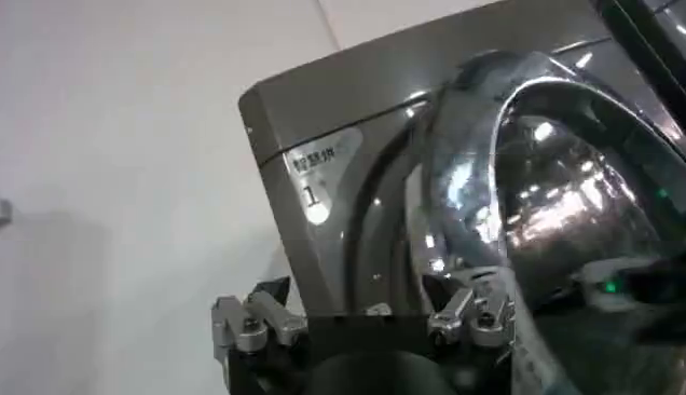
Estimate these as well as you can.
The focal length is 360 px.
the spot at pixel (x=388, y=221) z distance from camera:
51.9 centimeters
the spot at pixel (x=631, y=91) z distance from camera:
56.6 centimeters
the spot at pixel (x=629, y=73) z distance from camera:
57.5 centimeters
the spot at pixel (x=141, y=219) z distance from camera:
124.0 centimeters
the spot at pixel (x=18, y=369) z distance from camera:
111.5 centimeters
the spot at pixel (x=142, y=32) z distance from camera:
144.3 centimeters
